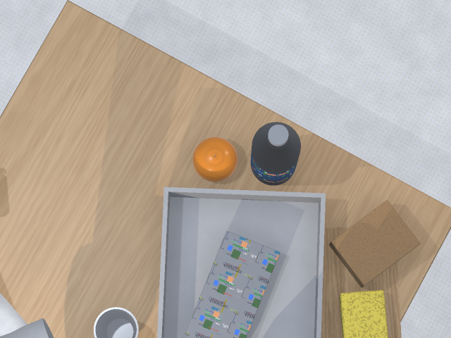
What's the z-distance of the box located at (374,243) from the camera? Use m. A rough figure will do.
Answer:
2.6 m
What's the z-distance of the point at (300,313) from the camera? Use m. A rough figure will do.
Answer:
2.7 m
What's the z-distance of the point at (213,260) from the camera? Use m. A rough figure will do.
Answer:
2.7 m
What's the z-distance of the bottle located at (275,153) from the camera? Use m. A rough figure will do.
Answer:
2.5 m
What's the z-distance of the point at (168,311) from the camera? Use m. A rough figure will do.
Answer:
2.7 m
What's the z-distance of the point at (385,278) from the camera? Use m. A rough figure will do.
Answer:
2.7 m
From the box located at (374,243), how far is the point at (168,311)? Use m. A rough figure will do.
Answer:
0.4 m
